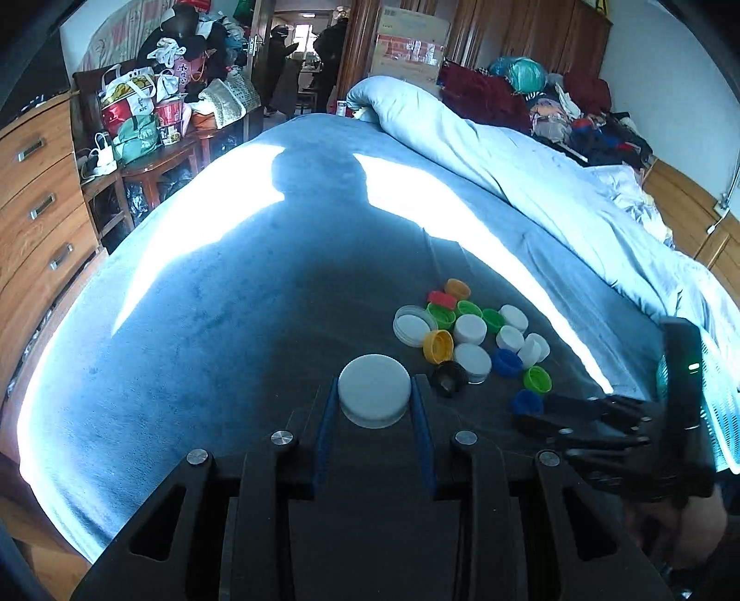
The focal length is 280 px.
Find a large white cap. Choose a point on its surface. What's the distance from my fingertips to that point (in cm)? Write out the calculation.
Where the fingertips would meet: at (369, 386), depth ≈ 13.1 cm
Large white cap: at (375, 391), depth ≈ 11.5 cm
Forward = object depth - fingertip depth = 11.5 - 13.1 = -1.6 cm
Right of the fingertips ≈ 0.2 cm
Down from the fingertips ≈ -0.2 cm
Total distance = √(forward² + right² + down²) = √((-1.6)² + 0.2² + (-0.2)²) = 1.6 cm
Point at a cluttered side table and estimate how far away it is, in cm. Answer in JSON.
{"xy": [153, 153], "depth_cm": 81.0}
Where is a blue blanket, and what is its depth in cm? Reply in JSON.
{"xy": [208, 324], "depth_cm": 21.9}
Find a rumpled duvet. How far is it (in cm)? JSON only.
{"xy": [509, 153], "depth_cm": 83.2}
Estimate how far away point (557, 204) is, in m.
0.600
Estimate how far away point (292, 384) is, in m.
0.199
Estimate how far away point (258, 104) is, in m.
1.416
